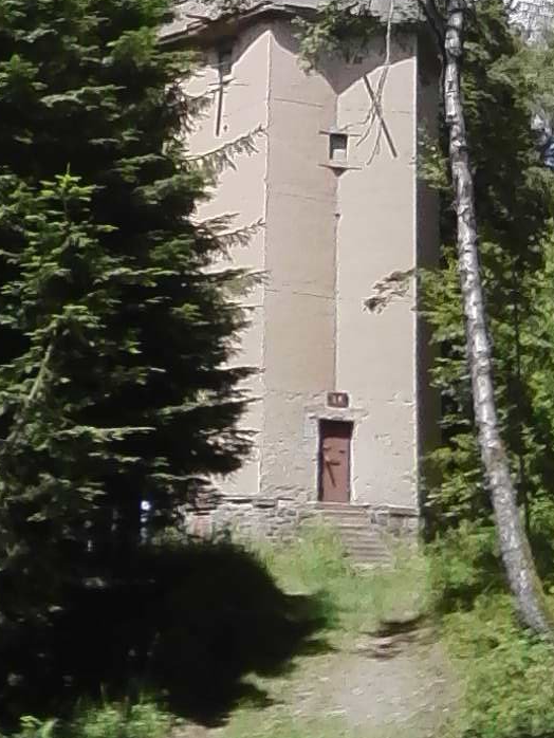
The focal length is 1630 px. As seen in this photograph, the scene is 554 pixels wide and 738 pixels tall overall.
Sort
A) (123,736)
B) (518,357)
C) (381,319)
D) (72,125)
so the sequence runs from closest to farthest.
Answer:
(123,736), (72,125), (518,357), (381,319)

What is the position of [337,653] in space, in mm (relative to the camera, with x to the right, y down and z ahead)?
(663, 3142, 18571)

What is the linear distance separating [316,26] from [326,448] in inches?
416

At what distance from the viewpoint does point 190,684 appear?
17.2m

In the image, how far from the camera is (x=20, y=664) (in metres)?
16.3

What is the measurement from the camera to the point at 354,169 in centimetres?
2739

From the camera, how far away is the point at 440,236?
1140 inches

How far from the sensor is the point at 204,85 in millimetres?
28021

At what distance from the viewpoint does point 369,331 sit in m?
26.9

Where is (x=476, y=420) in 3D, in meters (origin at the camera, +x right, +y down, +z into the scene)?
(2.02, 0.51, 16.89)

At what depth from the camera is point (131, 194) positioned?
16970 millimetres

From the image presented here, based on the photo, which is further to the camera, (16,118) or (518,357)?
(518,357)

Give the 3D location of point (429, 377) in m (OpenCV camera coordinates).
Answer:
(2.51, 0.13, 27.26)

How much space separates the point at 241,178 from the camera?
88.7ft

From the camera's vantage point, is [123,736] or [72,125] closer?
[123,736]

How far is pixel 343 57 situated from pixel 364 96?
32.2 ft

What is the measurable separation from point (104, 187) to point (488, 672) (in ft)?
19.9

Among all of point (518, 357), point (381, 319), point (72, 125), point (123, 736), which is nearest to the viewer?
point (123, 736)

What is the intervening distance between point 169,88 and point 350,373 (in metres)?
9.47

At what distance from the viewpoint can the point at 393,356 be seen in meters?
26.9

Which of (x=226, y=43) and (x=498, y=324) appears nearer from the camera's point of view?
(x=498, y=324)

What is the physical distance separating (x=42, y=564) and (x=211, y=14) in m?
13.2

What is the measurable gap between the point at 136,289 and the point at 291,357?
9832mm
